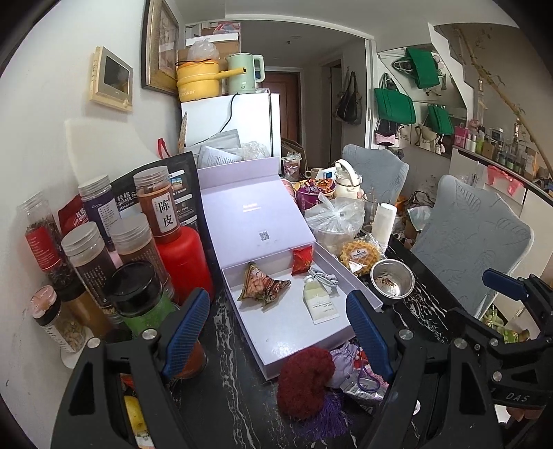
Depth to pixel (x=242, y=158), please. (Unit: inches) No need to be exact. ~25 inches
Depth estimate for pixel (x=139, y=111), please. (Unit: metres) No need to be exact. ~0.54 metres
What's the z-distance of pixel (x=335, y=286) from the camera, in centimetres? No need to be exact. ~43 centimetres
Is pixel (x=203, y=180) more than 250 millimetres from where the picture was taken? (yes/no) yes
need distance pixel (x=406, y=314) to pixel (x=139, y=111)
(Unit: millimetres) ~966 millimetres
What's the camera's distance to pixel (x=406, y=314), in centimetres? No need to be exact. ~35 centimetres
